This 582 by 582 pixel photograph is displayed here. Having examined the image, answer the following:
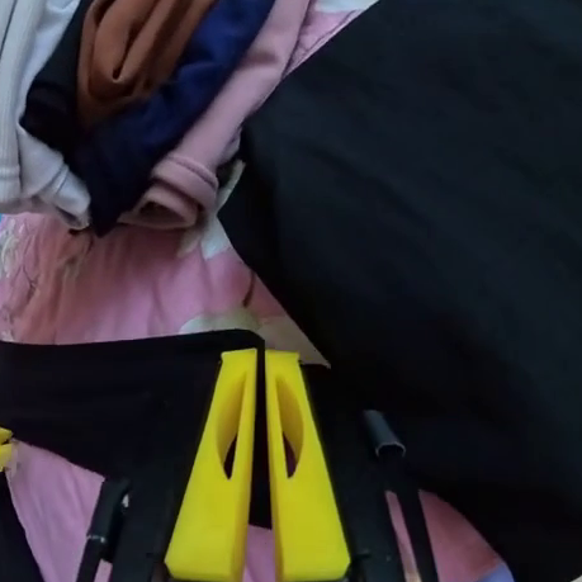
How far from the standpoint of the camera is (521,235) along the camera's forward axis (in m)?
0.13

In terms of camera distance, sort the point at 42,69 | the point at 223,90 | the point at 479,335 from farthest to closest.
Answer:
the point at 223,90
the point at 42,69
the point at 479,335

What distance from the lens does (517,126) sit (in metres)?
0.14

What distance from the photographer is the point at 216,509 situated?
6.1cm

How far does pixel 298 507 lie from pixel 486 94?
19.0 cm

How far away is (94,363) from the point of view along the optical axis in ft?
0.95

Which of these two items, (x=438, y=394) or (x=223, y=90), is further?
(x=223, y=90)

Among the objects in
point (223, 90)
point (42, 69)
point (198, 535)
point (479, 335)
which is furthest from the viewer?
point (223, 90)

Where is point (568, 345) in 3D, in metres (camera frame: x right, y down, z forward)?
(0.100, 0.015, 0.106)

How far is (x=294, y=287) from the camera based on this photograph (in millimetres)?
155

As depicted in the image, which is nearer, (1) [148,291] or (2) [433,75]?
(2) [433,75]

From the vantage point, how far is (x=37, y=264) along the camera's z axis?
430 mm

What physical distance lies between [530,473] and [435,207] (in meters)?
0.10

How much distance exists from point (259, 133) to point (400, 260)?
99 mm

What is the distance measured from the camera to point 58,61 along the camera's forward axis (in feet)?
0.50

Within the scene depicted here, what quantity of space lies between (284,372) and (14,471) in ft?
1.57

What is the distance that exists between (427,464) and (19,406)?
45.6cm

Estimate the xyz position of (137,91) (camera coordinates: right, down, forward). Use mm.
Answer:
(-90, -126, 191)

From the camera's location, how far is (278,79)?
0.855ft

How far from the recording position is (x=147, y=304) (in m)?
0.28

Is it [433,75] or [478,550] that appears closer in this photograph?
[478,550]

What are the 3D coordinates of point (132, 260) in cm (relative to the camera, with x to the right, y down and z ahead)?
(-14.8, -3.2, 31.5)

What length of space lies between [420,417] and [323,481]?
67 millimetres
